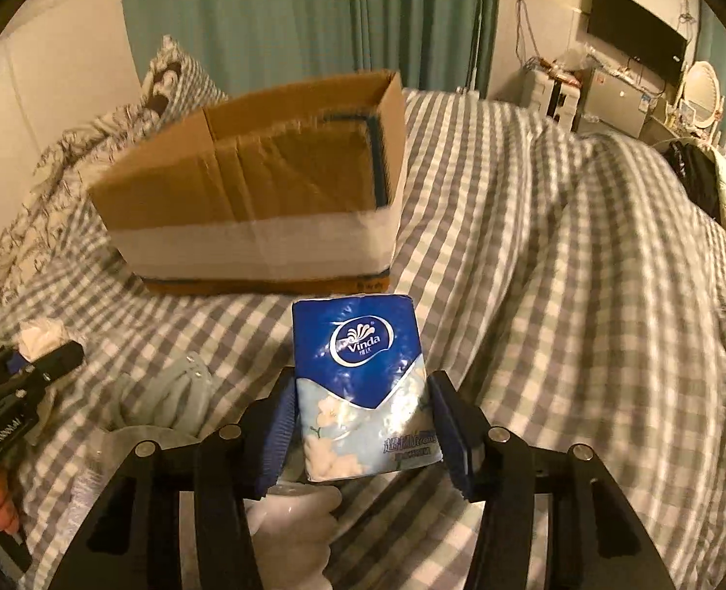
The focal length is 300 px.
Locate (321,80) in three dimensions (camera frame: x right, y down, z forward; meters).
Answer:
(-0.040, -0.207, 0.234)

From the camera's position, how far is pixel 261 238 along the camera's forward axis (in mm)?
155

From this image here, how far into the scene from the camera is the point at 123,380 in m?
0.151

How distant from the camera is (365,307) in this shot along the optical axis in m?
0.121

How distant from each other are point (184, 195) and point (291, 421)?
0.127m

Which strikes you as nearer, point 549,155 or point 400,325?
point 400,325

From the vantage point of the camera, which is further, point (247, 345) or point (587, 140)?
point (587, 140)

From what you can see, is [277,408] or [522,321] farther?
[522,321]

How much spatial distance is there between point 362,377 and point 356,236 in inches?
3.01

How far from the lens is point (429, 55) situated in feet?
4.849

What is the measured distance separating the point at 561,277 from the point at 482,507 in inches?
6.07

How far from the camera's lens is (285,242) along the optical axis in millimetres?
157

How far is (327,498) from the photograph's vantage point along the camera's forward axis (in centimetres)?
10.6

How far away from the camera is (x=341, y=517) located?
12.1 centimetres

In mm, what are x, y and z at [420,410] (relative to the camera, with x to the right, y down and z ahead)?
(21, 42, 102)

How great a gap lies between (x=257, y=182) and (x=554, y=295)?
0.186 m

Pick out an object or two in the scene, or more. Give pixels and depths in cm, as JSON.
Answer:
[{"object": "blue Vinda tissue pack", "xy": [365, 384], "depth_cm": 10.5}]

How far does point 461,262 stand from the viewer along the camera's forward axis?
222mm
